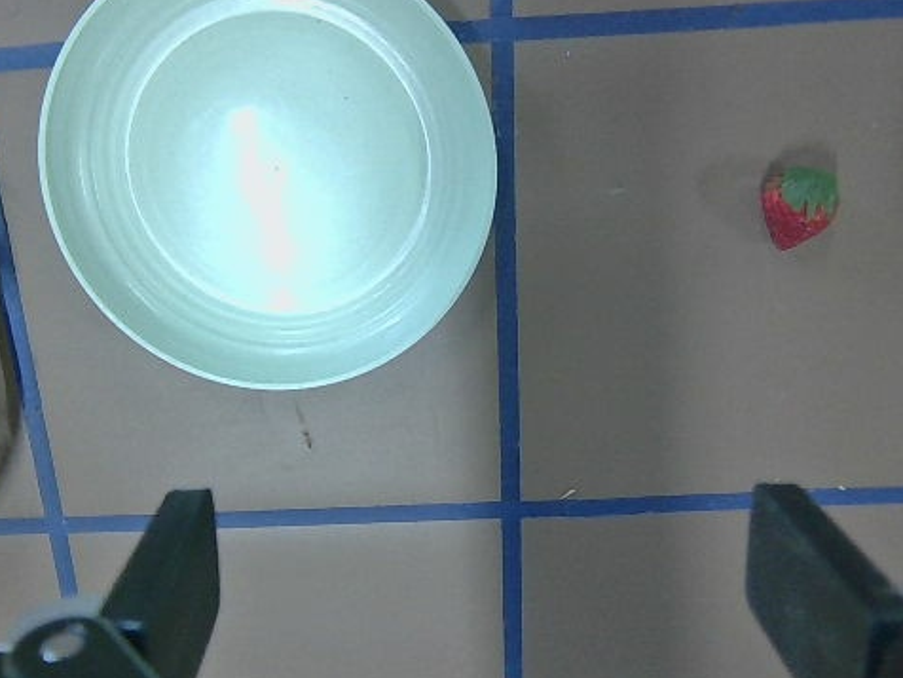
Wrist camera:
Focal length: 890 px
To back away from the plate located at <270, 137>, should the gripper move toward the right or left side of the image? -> right
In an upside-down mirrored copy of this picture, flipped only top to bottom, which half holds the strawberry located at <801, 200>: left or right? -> right
